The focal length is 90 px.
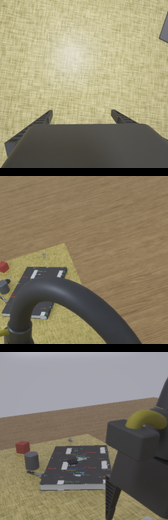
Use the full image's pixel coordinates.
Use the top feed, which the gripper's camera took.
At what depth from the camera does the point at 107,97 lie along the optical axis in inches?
7.85

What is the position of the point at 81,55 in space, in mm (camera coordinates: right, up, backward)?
(-5, 61, -194)

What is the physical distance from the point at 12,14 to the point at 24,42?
2.44 inches

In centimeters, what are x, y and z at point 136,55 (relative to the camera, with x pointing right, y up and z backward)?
(11.4, 6.3, -21.9)

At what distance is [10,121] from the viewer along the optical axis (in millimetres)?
159

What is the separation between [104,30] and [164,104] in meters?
0.208

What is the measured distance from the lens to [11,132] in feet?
0.520

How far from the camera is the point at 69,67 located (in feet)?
0.615

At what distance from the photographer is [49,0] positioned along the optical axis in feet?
0.618

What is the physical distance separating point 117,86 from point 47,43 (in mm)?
171

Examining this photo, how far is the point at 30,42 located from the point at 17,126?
165 mm

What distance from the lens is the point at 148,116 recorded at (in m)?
0.215

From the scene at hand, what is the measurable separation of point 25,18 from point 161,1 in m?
0.314

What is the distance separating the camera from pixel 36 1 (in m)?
0.183

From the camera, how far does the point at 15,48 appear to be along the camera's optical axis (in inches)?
6.65

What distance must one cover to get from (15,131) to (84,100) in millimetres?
142

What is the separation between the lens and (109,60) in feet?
0.675

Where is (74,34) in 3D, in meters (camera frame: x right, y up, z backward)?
(-0.021, 0.104, -0.194)
